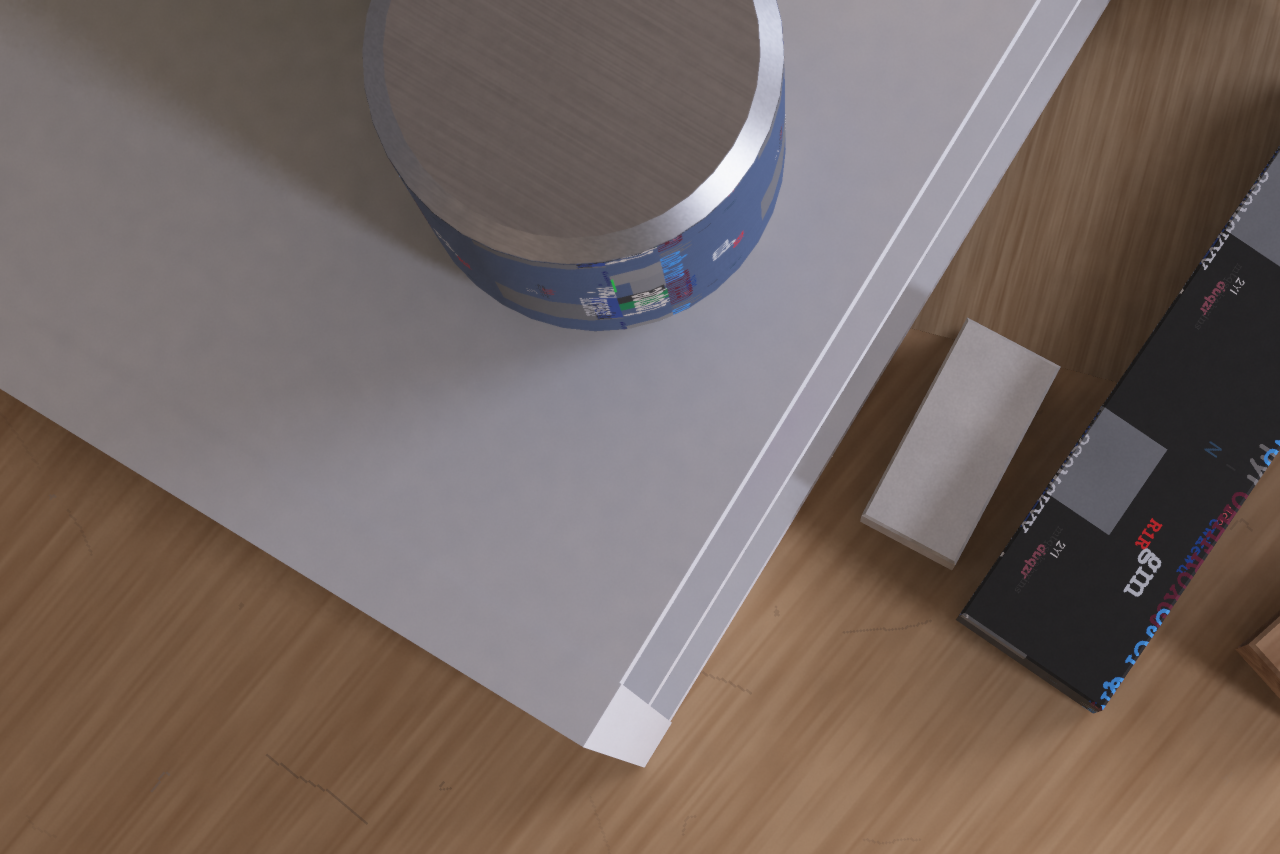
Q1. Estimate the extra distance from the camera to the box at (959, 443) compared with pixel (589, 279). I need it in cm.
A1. 39.2 centimetres farther.

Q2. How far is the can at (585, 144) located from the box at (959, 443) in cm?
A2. I'd say 43.1 centimetres.

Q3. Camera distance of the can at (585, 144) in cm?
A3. About 73.0 centimetres.

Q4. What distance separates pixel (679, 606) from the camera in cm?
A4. Pixel (679, 606) sits about 99.4 centimetres away.

